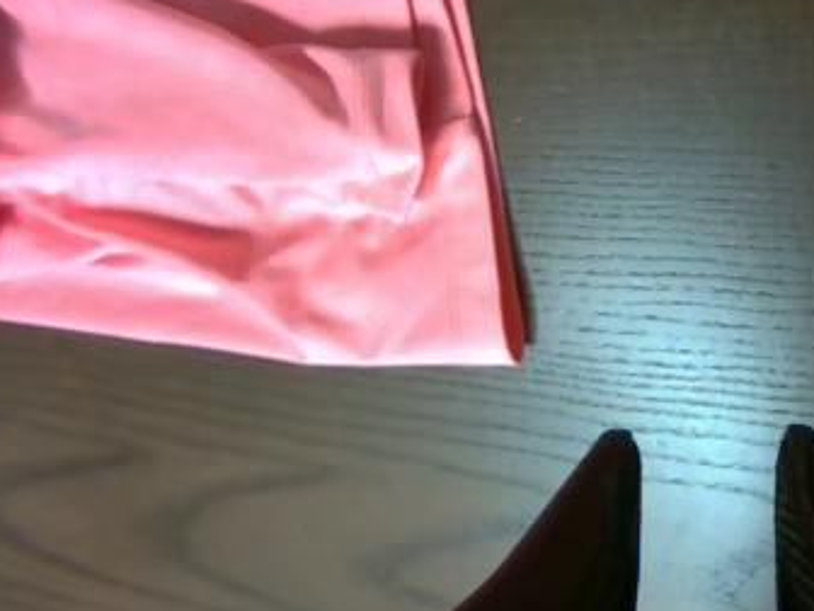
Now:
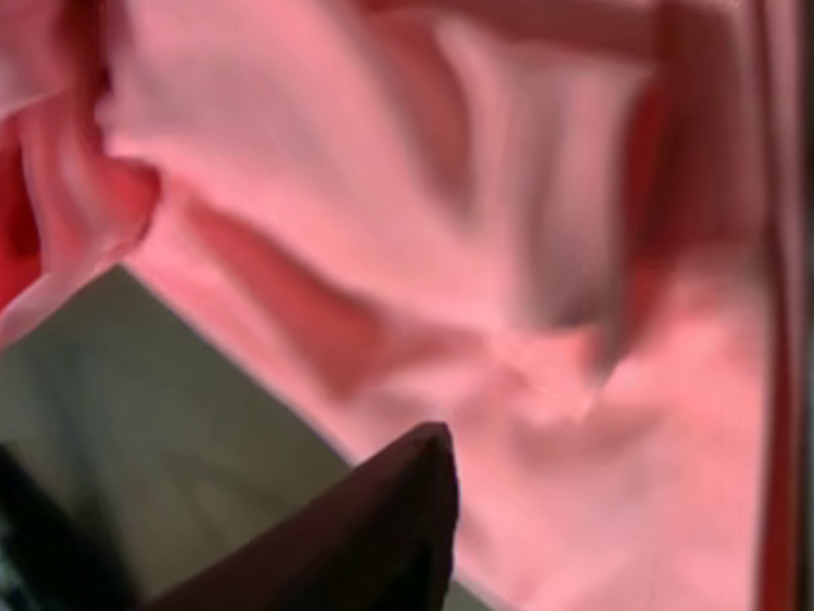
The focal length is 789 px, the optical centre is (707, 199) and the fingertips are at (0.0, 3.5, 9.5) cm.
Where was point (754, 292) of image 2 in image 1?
[471, 141]
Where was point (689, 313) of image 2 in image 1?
[445, 159]
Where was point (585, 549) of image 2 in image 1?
[409, 301]
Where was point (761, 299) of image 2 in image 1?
[475, 143]
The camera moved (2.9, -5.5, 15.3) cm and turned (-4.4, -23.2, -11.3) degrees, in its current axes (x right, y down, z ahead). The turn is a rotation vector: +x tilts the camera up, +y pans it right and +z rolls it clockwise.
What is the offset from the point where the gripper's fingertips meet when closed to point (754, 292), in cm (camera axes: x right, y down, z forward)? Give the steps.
In image 1: (471, 141)
Lens distortion: small
Corrected for the turn = (471, 141) rotated by (4.4, 23.2, 11.3) degrees = (817, 69)
Disparity in y = 69 − 292 = -223 px
Pixels from centre = 69 − 199 = -130 px
Depth = (focal length × move down − pixels from centre × move ahead) ÷ disparity = (789 × (-5.5) − (-130) × 15.3) ÷ (-223) = (-4339.5 − (-1989)) ÷ (-223) = -2350.5 ÷ (-223) = 10.5 cm
Right of the camera = (x − centre x) × depth ÷ focal length = (754 − 707) × 10.5 ÷ 789 = 0.6 cm
Down from the camera = (y − centre y) × depth ÷ focal length = (292 − 199) × 10.5 ÷ 789 = 1.2 cm
Offset = (right, down, depth) − fingertips = (0.6, 1.2, 10.5) − (0.0, 3.5, 9.5) = (0.6, -2.3, 1.0) cm
Between the fingers? no
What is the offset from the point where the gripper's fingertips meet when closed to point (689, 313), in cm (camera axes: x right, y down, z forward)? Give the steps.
In image 1: (445, 159)
Lens distortion: small
Corrected for the turn = (445, 159) rotated by (4.4, 23.2, 11.3) degrees = (789, 83)
Disparity in y = 83 − 313 = -230 px
Pixels from centre = 83 − 199 = -116 px
Depth = (focal length × move down − pixels from centre × move ahead) ÷ disparity = (789 × (-5.5) − (-116) × 15.3) ÷ (-230) = (-4339.5 − (-1774.8)) ÷ (-230) = -2564.7 ÷ (-230) = 11.2 cm
Right of the camera = (x − centre x) × depth ÷ focal length = (689 − 707) × 11.2 ÷ 789 = -0.3 cm
Down from the camera = (y − centre y) × depth ÷ focal length = (313 − 199) × 11.2 ÷ 789 = 1.6 cm
Offset = (right, down, depth) − fingertips = (-0.3, 1.6, 11.2) − (0.0, 3.5, 9.5) = (-0.3, -1.9, 1.7) cm
Between the fingers? no
